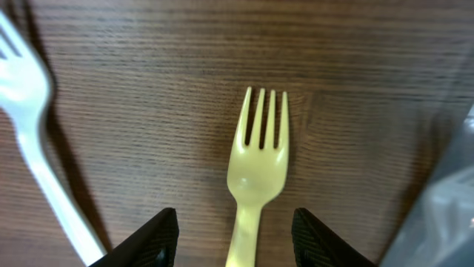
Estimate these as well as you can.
Question: If pixels are streamed from the bottom row upward, does the white handle seen at x=75, y=223 arrive before the white fork seen at x=25, y=78?
Answer: Yes

Question: Suppose the white handle seen at x=75, y=223 gets bumped rightward in the photo. Does that move it toward the centre?
Answer: Yes

Question: If someone viewed this photo upside down, would the white fork seen at x=25, y=78 look lower than the white handle seen at x=75, y=223 to them?
Answer: Yes

